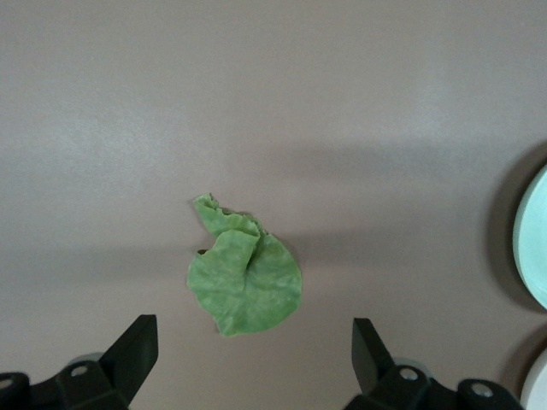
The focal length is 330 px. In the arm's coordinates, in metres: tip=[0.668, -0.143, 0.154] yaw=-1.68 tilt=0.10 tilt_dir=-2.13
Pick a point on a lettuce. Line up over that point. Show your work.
Lettuce: at (243, 278)
Spot straight below the gripper: (251, 255)
Error right in the picture ≈ -0.008 m
Error up in the picture ≈ -0.024 m
Picture right, in the arm's axes = (cos(yaw), sin(yaw)) = (cos(-1.68), sin(-1.68)) = (-0.109, -0.994)
Picture up, in the arm's axes = (-sin(yaw), cos(yaw)) = (0.994, -0.109)
Move = error right * picture right + error up * picture up = -0.008 * (-0.109, -0.994) + (-0.024) * (0.994, -0.109) = (-0.023, 0.011) m
New position = tip + move = (0.668, -0.143) + (-0.023, 0.011) = (0.645, -0.132) m
Distance to move = sqrt((-0.023)^2 + 0.011^2) = 0.025 m
Lined up before moving (within 0.02 m)? 0.025 >= 0.02, so no
